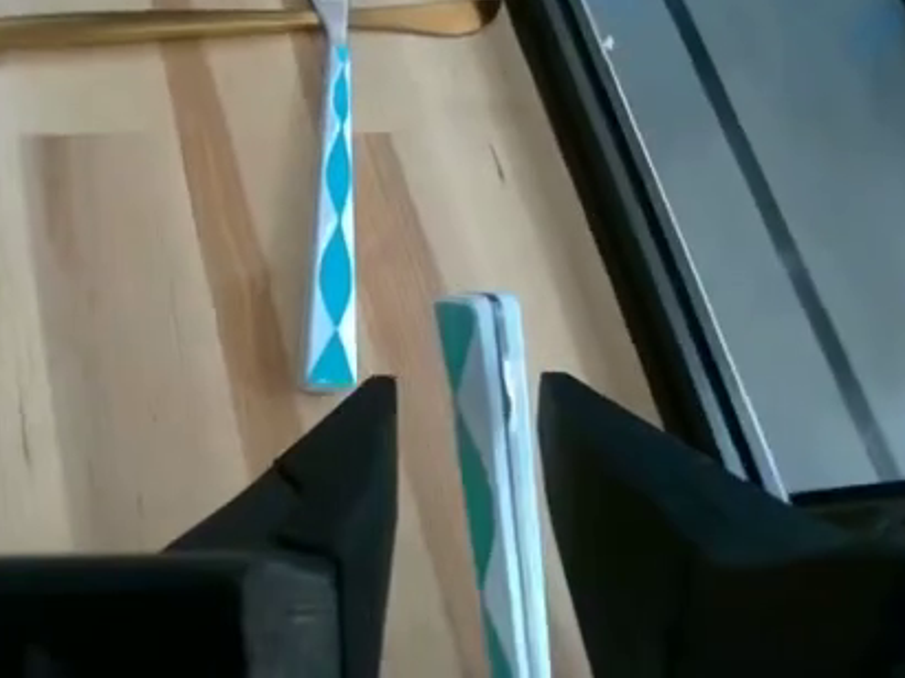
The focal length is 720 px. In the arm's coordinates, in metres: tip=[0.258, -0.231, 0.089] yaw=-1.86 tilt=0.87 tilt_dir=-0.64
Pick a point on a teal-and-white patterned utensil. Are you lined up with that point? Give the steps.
Teal-and-white patterned utensil: at (483, 434)
Going straight down, the gripper lands at: (475, 404)
Offset right in the picture ≈ 0.001 m
Offset up in the picture ≈ -0.004 m
Picture right, in the arm's axes = (cos(yaw), sin(yaw)) = (cos(-1.86), sin(-1.86)) = (-0.285, -0.958)
Picture up, in the arm's axes = (-sin(yaw), cos(yaw)) = (0.958, -0.285)
Move = offset right × picture right + offset up × picture up = 0.001 × (-0.285, -0.958) + (-0.004) × (0.958, -0.285) = (-0.004, 0.000) m
Target = tip + move = (0.258, -0.231) + (-0.004, 0.000) = (0.254, -0.231) m
Distance to move = √((-0.004)² + 0.000²) = 0.004 m
Lined up (within 0.02 m)? 0.004 < 0.02, so yes
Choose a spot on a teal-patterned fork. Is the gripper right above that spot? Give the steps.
Teal-patterned fork: at (329, 216)
Going straight down, the gripper lands at: (475, 404)
Offset right in the picture ≈ 0.000 m
Offset up in the picture ≈ 0.082 m
Picture right, in the arm's axes = (cos(yaw), sin(yaw)) = (cos(-1.86), sin(-1.86)) = (-0.285, -0.958)
Picture up, in the arm's axes = (-sin(yaw), cos(yaw)) = (0.958, -0.285)
Move = offset right × picture right + offset up × picture up = 0.000 × (-0.285, -0.958) + 0.082 × (0.958, -0.285) = (0.079, -0.023) m
Target = tip + move = (0.258, -0.231) + (0.079, -0.023) = (0.337, -0.254) m
Distance to move = √(0.079² + (-0.023)²) = 0.082 m
Lined up (within 0.02 m)? 0.082 ≥ 0.02, so no
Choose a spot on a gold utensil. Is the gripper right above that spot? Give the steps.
Gold utensil: at (175, 25)
Going straight down, the gripper lands at: (475, 404)
Offset right in the picture ≈ -0.054 m
Offset up in the picture ≈ 0.143 m
Picture right, in the arm's axes = (cos(yaw), sin(yaw)) = (cos(-1.86), sin(-1.86)) = (-0.285, -0.958)
Picture up, in the arm's axes = (-sin(yaw), cos(yaw)) = (0.958, -0.285)
Move = offset right × picture right + offset up × picture up = -0.054 × (-0.285, -0.958) + 0.143 × (0.958, -0.285) = (0.152, 0.011) m
Target = tip + move = (0.258, -0.231) + (0.152, 0.011) = (0.410, -0.220) m
Distance to move = √(0.152² + 0.011²) = 0.152 m
Lined up (within 0.02 m)? 0.152 ≥ 0.02, so no
